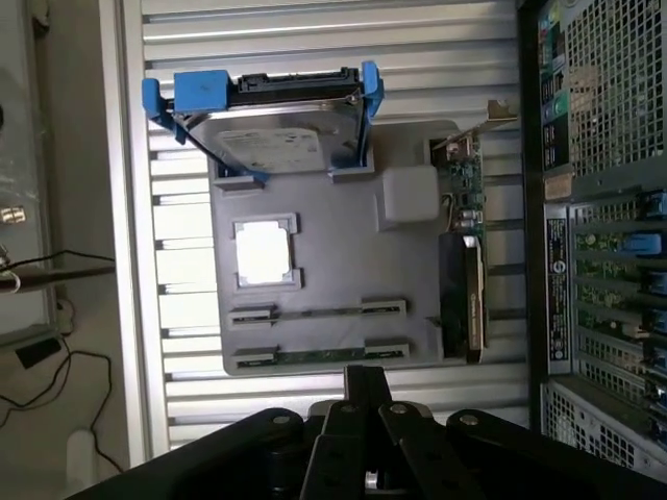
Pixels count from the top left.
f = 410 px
Taking horizontal pixel position as a number rising toward the right, does the upright green card at (461, 250) score lower than the hard drive at (273, 140)? Answer: No.
Panning a tight window horizontally from the upright green card at (461, 250) toward the processor chip at (263, 254): is that a pan to the left or right? Answer: Left.
Discarding the one that sits higher in the picture, which of the processor chip at (263, 254) or the hard drive at (273, 140) is kept? Answer: The processor chip.
